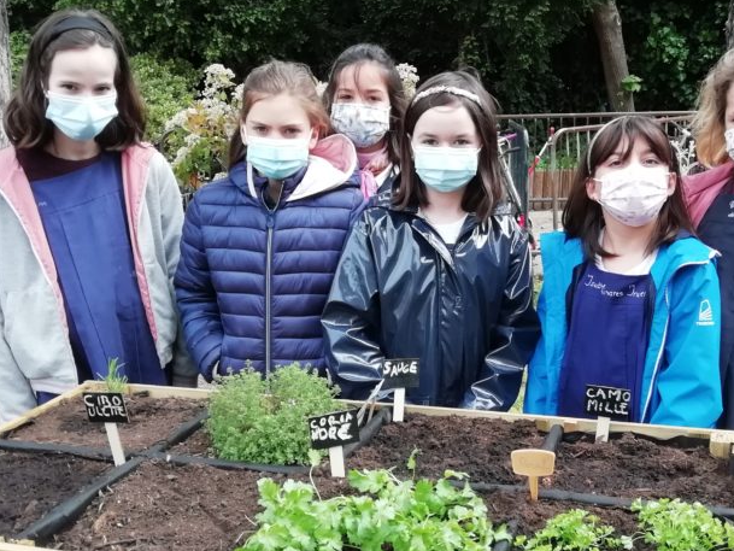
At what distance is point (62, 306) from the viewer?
8.74ft

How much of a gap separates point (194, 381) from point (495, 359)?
1.11m

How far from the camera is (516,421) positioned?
235 centimetres

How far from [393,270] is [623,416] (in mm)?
746

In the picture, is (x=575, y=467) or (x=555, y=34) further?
(x=555, y=34)

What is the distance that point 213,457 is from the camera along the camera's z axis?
2.20 metres

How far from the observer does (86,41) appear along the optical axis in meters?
2.61

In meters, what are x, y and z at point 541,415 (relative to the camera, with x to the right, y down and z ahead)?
(0.49, 0.39, 2.43)

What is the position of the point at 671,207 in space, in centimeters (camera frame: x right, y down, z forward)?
(84, -19, 240)

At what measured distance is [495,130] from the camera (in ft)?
8.47

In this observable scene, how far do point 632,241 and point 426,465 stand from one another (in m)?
0.90

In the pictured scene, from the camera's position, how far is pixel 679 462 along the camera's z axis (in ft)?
6.66

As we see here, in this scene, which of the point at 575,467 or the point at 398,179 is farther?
the point at 398,179

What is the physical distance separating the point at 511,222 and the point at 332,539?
1.28 m

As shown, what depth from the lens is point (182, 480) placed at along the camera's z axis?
81.2 inches

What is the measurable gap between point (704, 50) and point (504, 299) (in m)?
15.2

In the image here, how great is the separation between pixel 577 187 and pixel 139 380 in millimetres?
1517

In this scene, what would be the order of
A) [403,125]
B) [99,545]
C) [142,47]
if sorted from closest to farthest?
[99,545], [403,125], [142,47]

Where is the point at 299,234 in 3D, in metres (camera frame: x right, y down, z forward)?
(-0.20, -0.12, 2.63)

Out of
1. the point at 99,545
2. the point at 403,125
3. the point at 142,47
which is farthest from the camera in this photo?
the point at 142,47

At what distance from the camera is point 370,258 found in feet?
8.27

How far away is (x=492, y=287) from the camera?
2517mm
